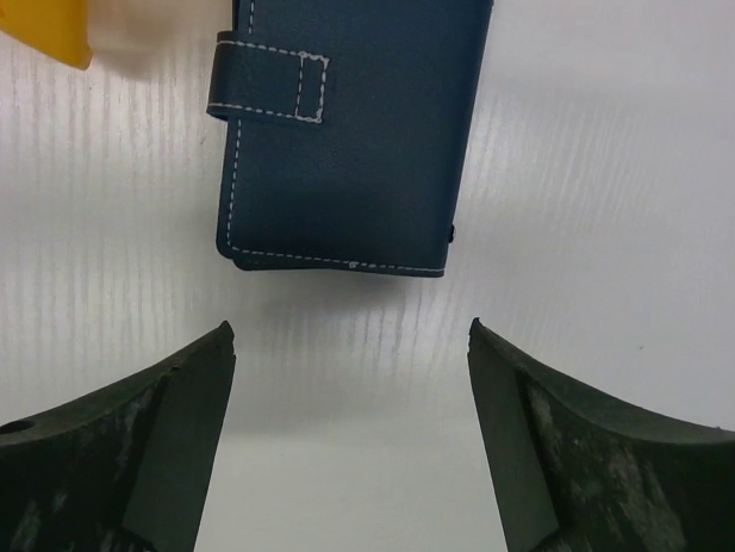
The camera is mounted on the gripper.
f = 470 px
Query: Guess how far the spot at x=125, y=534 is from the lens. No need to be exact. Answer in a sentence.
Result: The distance from the camera to the spot at x=125, y=534 is 0.08 meters.
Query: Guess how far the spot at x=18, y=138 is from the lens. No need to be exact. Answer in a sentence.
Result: The distance from the camera to the spot at x=18, y=138 is 0.14 meters.
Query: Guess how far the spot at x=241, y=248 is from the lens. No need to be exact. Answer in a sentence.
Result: The distance from the camera to the spot at x=241, y=248 is 0.14 meters.
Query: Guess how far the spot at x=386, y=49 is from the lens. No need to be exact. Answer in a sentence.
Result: The distance from the camera to the spot at x=386, y=49 is 0.13 meters.
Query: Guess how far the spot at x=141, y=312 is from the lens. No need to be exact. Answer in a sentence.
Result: The distance from the camera to the spot at x=141, y=312 is 0.16 meters.
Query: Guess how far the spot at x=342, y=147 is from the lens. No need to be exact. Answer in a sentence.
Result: The distance from the camera to the spot at x=342, y=147 is 0.14 meters.
